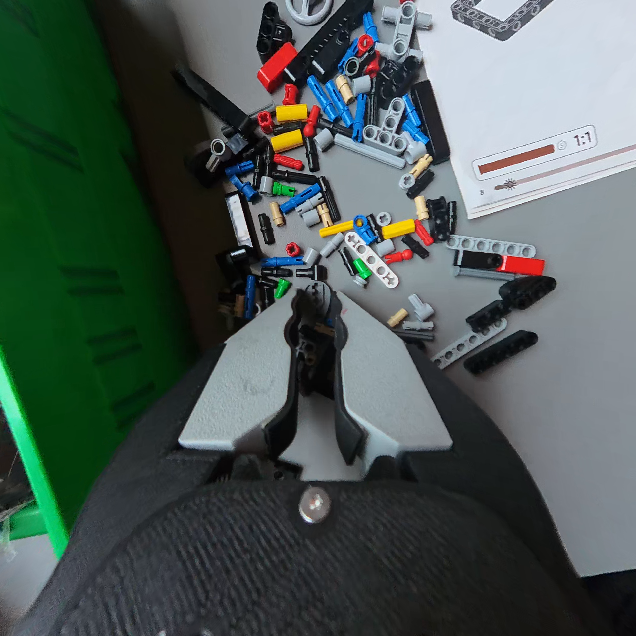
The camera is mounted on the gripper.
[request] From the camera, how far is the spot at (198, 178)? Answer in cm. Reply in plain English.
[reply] The depth is 14.4 centimeters.
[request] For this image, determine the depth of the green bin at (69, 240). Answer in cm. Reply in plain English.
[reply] Depth: 8.7 centimeters.
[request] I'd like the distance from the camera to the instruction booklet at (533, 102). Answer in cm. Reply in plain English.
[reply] Roughly 13.6 centimeters from the viewpoint.
